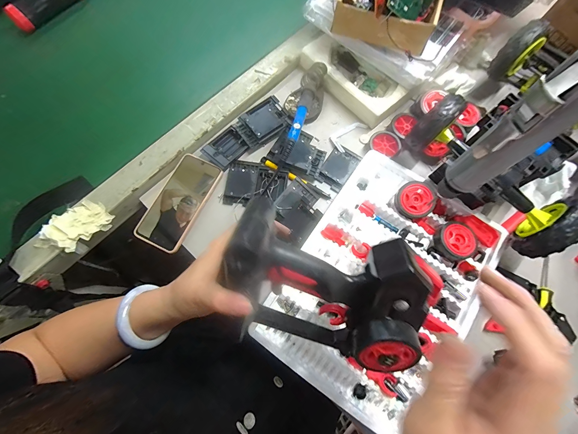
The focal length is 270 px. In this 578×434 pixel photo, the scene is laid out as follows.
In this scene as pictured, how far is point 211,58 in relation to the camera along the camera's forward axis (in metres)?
0.786

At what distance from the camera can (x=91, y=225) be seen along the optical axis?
1.362 ft

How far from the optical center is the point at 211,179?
0.453m

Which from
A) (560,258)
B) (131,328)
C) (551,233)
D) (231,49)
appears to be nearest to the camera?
(131,328)

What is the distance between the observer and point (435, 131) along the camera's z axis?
37.5 centimetres

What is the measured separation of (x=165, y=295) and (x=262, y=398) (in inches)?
9.08

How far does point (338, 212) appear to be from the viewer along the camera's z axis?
0.425 metres

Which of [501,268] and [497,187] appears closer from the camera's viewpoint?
[497,187]

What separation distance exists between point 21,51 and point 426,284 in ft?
2.736

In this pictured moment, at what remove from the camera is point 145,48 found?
691 millimetres

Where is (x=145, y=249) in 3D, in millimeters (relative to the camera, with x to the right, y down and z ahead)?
(-366, 83, 683)

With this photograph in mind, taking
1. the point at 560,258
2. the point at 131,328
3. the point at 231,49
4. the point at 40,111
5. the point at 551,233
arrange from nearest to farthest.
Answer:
1. the point at 131,328
2. the point at 551,233
3. the point at 560,258
4. the point at 40,111
5. the point at 231,49

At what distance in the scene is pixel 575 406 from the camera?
0.381m

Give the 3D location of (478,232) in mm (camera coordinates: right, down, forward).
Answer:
(295, 23, 418)

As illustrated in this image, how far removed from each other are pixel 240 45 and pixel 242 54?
0.025 meters

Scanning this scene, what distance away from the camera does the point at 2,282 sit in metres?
0.386

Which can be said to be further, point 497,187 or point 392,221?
point 392,221

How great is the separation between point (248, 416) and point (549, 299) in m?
0.468

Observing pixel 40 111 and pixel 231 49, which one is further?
pixel 231 49

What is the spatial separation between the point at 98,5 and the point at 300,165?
598 mm

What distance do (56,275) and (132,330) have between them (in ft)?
0.830

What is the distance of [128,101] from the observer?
0.746m

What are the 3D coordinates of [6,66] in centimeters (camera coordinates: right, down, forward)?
(-58.1, -31.0, 55.2)
